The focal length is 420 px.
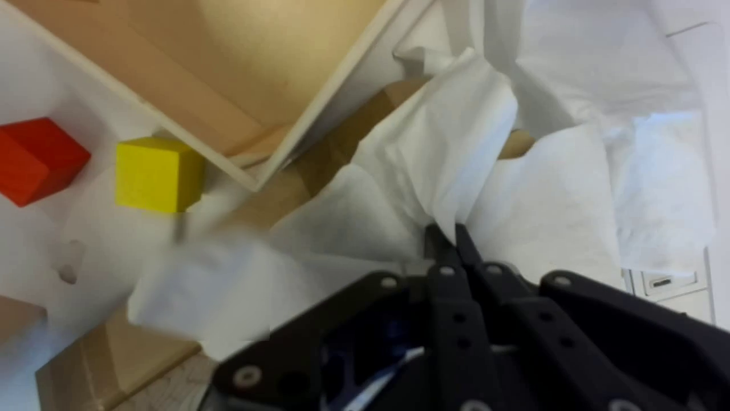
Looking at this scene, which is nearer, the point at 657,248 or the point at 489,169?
the point at 489,169

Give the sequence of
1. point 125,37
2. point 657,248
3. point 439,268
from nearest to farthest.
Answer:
point 439,268
point 125,37
point 657,248

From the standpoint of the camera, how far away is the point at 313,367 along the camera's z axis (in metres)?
0.09

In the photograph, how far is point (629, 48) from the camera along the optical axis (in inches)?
7.42

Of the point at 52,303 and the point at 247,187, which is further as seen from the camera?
the point at 52,303

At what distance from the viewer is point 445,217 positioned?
0.15 meters

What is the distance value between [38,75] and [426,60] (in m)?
0.19

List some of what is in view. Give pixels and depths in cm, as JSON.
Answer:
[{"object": "open wooden tray", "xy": [250, 51], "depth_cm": 19.9}, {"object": "paper towel", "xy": [438, 131], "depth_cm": 16.0}]

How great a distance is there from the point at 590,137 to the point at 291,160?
0.426 feet

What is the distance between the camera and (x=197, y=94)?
19.2 cm

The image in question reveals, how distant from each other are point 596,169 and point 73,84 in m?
0.25

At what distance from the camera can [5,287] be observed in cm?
25.1

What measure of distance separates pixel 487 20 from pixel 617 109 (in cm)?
7.2

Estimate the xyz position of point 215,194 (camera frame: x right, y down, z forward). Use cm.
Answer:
(-8.2, -0.7, 22.5)

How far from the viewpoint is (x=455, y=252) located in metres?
0.14

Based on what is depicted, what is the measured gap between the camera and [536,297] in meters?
0.11

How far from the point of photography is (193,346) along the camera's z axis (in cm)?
19.2

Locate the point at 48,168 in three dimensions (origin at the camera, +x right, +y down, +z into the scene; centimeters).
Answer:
(-15.0, -1.8, 19.7)
